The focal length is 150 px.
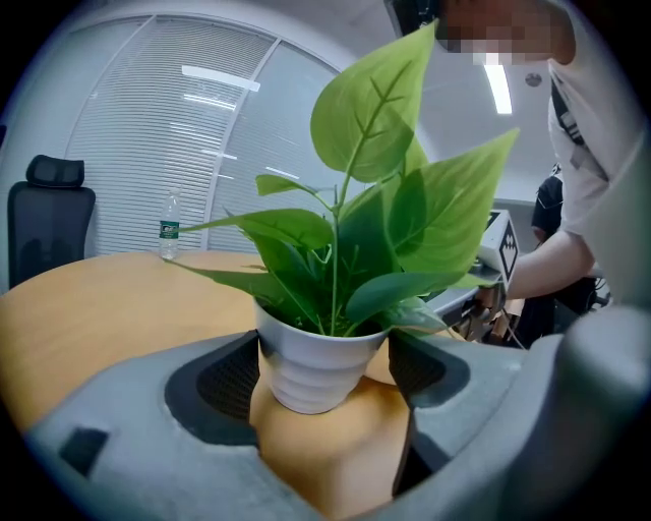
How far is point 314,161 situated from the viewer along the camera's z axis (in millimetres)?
977

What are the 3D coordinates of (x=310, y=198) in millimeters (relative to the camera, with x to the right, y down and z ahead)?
(-107, -411, 1022)

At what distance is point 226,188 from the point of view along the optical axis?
0.717 metres

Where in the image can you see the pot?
(310, 372)

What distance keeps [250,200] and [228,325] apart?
81.2 cm

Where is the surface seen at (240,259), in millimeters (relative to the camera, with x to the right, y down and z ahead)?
(-340, 8, 563)

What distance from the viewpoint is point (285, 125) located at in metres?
0.803

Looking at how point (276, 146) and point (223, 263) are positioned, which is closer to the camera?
point (223, 263)

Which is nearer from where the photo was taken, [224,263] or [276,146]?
[224,263]

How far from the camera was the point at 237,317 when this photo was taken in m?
0.208

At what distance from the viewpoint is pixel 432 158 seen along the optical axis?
73.04 inches

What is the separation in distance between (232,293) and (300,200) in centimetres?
83.9

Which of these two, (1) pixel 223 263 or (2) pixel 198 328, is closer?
(2) pixel 198 328

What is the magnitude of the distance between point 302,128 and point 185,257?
105.1cm

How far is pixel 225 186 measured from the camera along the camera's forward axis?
0.711 meters

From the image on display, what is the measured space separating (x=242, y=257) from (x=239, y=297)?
0.395 meters

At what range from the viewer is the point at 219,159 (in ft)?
2.139

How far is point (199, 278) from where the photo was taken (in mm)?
306
